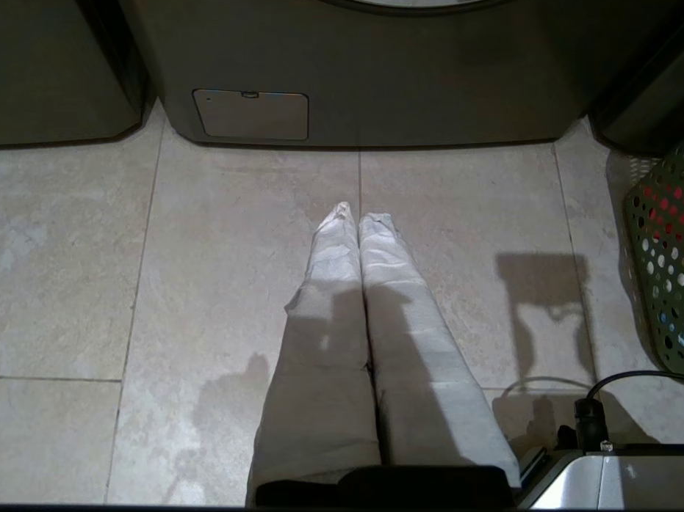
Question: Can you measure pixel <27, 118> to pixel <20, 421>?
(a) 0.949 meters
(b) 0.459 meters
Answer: b

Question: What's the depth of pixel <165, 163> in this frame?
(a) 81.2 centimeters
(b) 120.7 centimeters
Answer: a

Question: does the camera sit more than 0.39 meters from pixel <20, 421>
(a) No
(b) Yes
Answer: b

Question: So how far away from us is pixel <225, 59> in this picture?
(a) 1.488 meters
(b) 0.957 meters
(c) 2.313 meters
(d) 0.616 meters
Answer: d

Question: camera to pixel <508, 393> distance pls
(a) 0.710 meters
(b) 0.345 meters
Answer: a

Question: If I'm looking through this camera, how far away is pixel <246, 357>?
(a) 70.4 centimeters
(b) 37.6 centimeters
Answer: a

